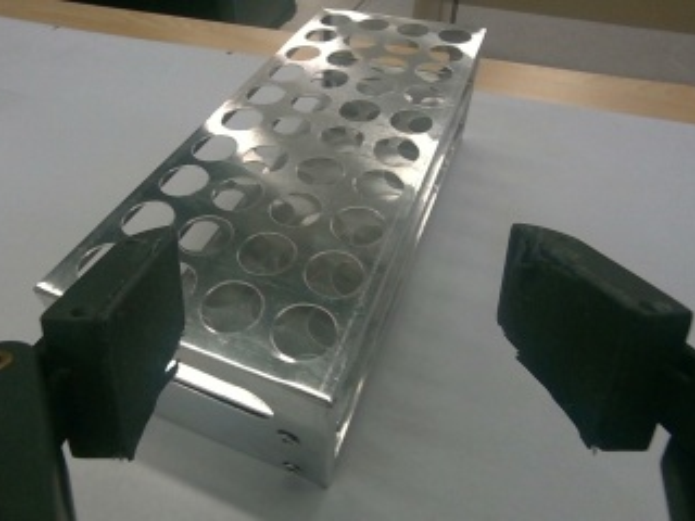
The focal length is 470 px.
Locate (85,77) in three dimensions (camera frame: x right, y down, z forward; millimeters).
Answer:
(-223, -157, 384)

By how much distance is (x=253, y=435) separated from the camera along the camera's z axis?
0.543ft

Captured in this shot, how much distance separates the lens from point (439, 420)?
198 millimetres

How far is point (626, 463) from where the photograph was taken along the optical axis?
191 millimetres

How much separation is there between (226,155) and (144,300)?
0.13 m

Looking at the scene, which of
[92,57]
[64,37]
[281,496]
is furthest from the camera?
[64,37]

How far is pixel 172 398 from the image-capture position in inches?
6.68

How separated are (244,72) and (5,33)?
0.27m

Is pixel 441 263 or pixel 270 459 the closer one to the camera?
pixel 270 459

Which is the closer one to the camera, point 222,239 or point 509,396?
point 222,239

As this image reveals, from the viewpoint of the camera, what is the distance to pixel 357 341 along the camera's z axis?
0.454 feet

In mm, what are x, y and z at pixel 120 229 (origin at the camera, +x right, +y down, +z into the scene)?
(-81, -11, 162)

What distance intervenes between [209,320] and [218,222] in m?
0.04

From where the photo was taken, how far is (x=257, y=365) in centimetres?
13.1

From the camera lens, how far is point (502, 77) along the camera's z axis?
42.6 cm

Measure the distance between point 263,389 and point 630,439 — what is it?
0.293 feet

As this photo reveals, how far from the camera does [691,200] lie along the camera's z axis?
11.70 inches

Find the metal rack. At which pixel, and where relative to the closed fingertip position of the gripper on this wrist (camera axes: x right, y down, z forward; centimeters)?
(326, 172), offset (-0.8, -4.1, 7.4)
